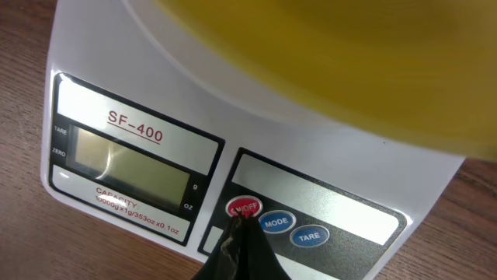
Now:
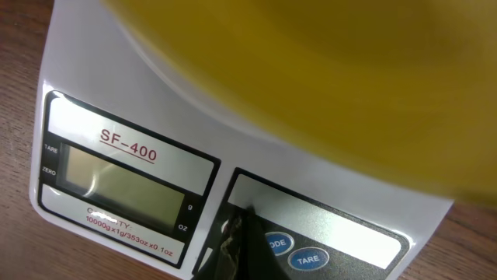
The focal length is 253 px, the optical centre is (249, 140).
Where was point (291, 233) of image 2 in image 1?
[293, 211]
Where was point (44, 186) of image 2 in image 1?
[54, 167]
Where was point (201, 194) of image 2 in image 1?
[206, 173]
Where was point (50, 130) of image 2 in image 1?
[59, 112]
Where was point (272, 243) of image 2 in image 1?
[274, 222]
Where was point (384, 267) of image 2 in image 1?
[382, 244]
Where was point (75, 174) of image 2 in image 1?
[84, 155]
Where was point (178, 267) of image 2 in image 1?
[184, 244]
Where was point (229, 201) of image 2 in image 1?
[233, 180]
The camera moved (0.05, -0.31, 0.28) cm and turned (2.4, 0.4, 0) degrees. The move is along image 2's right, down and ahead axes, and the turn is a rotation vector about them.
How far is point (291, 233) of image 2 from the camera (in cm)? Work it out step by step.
Match in image 1: (293, 211)
Lens distortion: small
With the camera's turn undone = (293, 211) rotated by (-2.4, -0.4, 0) degrees = (292, 222)
Disparity in y = 222 − 233 = -11 px
Pixels from centre = 222 − 140 = 82 px
Depth = (focal length × move down − pixels from centre × move ahead) / disparity = (253 × (-0.31) − 82 × 0.28) / (-11) = (-78.43 − 22.96) / (-11) = -101.39 / (-11) = 9.2 cm
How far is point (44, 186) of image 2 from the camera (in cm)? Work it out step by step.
Match in image 1: (54, 167)
Lens distortion: small
With the camera's turn undone = (54, 167) rotated by (-2.4, -0.4, 0) degrees = (50, 178)
Disparity in y = 178 − 186 = -8 px, too small to triangulate
Depth by eye ≈ 10.5 cm
